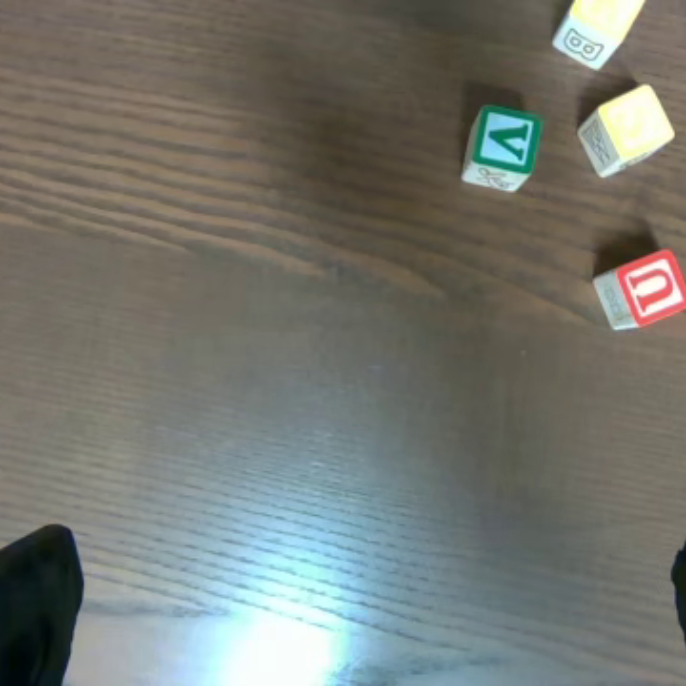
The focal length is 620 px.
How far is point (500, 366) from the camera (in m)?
0.33
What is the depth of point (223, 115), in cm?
32.6
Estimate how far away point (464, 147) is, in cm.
32.8
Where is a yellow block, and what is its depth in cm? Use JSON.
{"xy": [631, 113], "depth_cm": 30.0}
